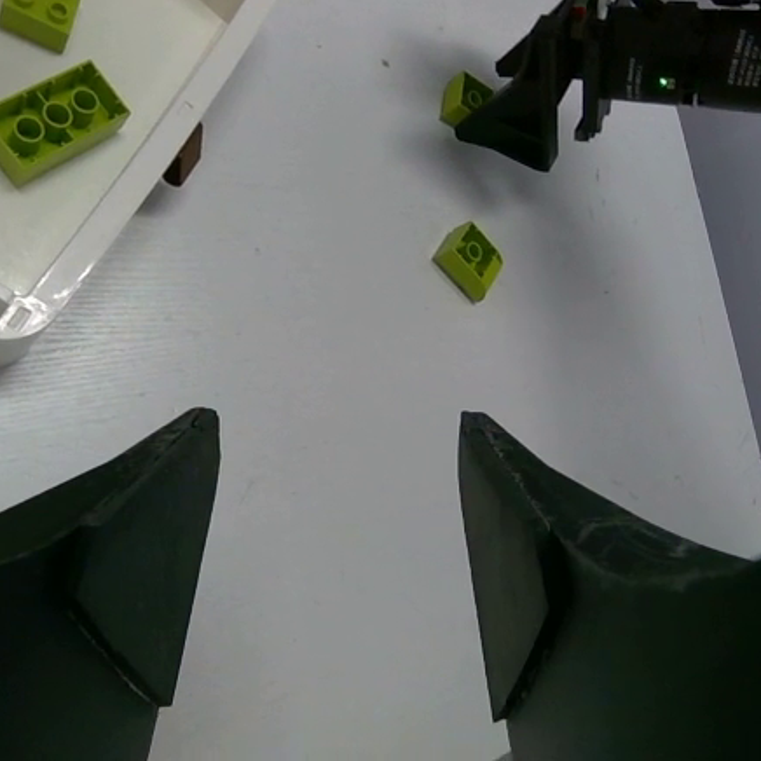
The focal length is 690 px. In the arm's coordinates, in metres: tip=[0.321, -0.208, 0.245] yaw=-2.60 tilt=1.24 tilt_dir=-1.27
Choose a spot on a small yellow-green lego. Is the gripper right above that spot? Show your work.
Small yellow-green lego: pixel (468, 259)
Spot straight below the gripper: (77, 489)
Error right in the image ~ 0.235 m
Error up in the image ~ 0.168 m
Image right, in the arm's axes = (cos(yaw), sin(yaw)) = (cos(-2.60), sin(-2.60)) = (-0.857, -0.516)
Image up, in the arm's axes = (-sin(yaw), cos(yaw)) = (0.516, -0.857)
Move = error right * image right + error up * image up = 0.235 * (-0.857, -0.516) + 0.168 * (0.516, -0.857) = (-0.115, -0.265) m
Goal = tip + move = (0.321, -0.208) + (-0.115, -0.265) = (0.206, -0.473) m
Length of the move = sqrt((-0.115)**2 + (-0.265)**2) = 0.289 m
Lined up (within 0.02 m)? 0.289 >= 0.02, so no
